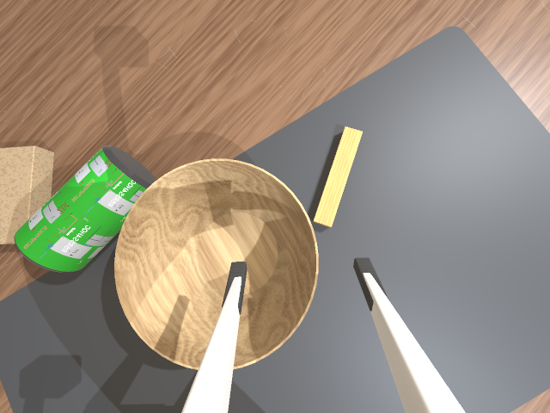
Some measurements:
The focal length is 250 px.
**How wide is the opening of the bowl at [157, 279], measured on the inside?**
156 millimeters

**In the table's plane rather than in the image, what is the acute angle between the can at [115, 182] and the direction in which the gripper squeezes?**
43°

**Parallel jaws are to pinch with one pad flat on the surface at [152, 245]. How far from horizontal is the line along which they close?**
22°

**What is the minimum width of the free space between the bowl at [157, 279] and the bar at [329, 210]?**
33 millimeters

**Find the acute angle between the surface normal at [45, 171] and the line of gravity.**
90°

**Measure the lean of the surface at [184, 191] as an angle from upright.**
21°

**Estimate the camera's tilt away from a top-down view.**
8°

